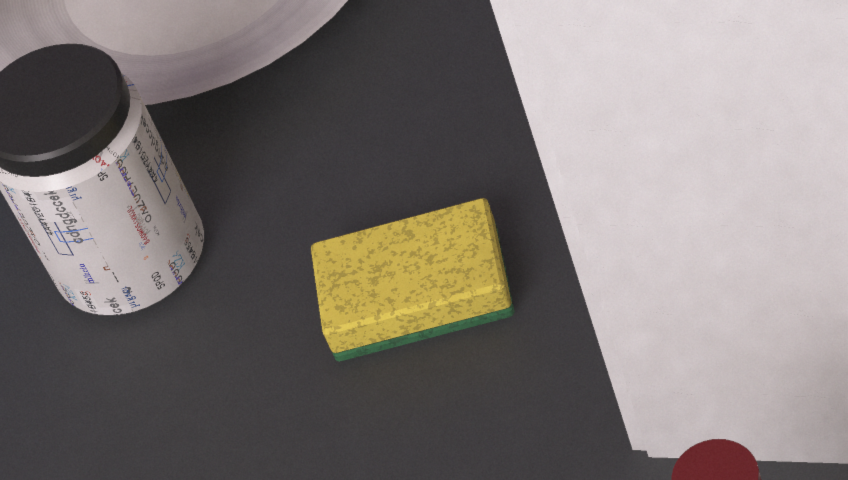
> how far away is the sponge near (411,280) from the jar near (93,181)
155 mm.
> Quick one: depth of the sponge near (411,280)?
1174 mm.
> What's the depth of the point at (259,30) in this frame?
1328 mm.
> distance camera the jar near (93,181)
1159 mm.
